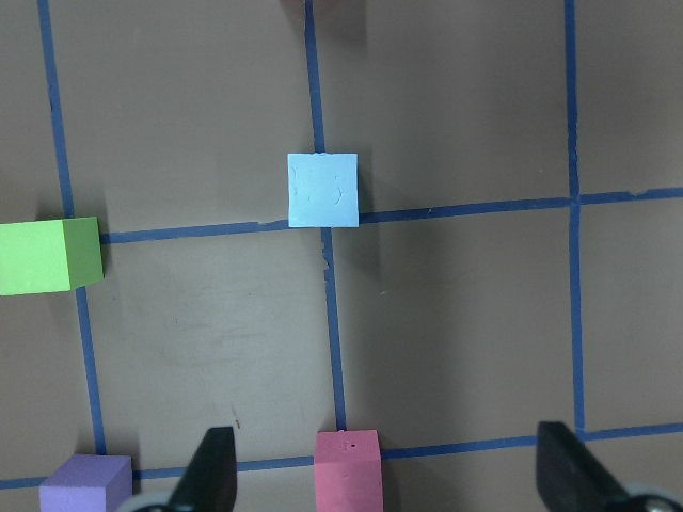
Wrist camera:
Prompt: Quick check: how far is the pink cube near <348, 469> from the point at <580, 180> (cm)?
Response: 34.5 cm

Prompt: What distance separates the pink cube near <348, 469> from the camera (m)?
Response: 0.437 m

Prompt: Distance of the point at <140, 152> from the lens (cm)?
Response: 46.4 cm

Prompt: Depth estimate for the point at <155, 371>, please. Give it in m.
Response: 0.486 m

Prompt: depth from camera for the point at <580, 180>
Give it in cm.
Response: 47.4 cm

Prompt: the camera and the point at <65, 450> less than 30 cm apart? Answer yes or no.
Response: no

